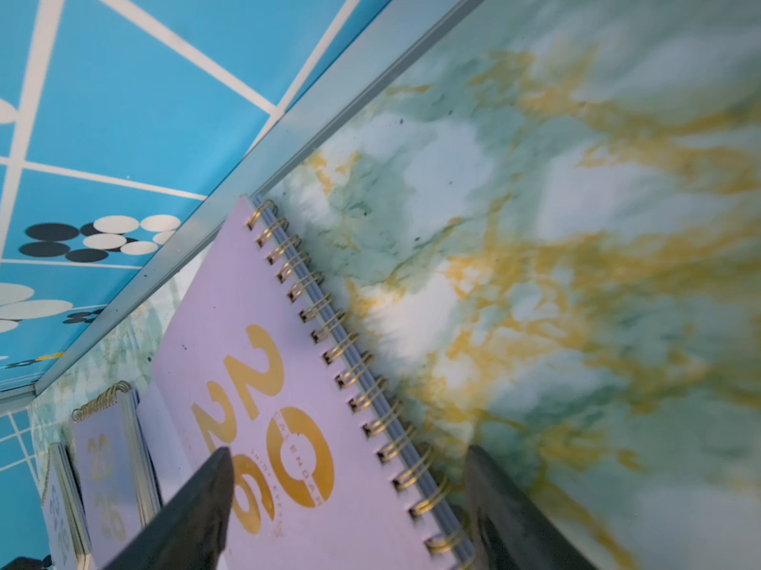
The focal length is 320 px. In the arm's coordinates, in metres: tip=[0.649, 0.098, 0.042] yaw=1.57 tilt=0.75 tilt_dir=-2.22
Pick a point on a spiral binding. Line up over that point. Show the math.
Spiral binding: at (445, 542)
Where the gripper would land: (367, 444)
Offset right in the picture ≈ 0.025 m
Offset up in the picture ≈ -0.020 m
Picture right, in the arm's axes = (cos(yaw), sin(yaw)) = (cos(1.57), sin(1.57)) = (0.001, 1.000)
Picture up, in the arm's axes = (-sin(yaw), cos(yaw)) = (-1.000, 0.001)
Move = offset right × picture right + offset up × picture up = 0.025 × (0.001, 1.000) + (-0.020) × (-1.000, 0.001) = (0.020, 0.025) m
Goal = tip + move = (0.649, 0.098) + (0.020, 0.025) = (0.669, 0.123) m
Length of the move = √(0.020² + 0.025²) = 0.032 m
Lined up already (within 0.02 m)? 0.032 ≥ 0.02, so no
